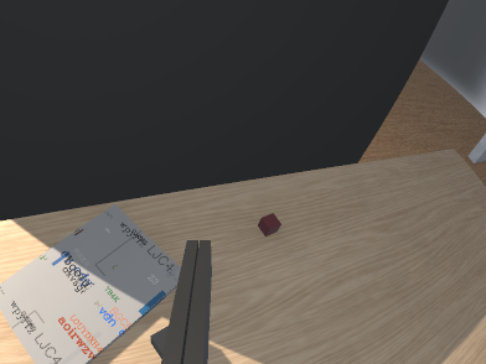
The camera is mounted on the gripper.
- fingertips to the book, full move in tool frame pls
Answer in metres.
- Left by 0.149 m / down by 0.147 m / forward by 0.158 m
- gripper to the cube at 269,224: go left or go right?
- Right
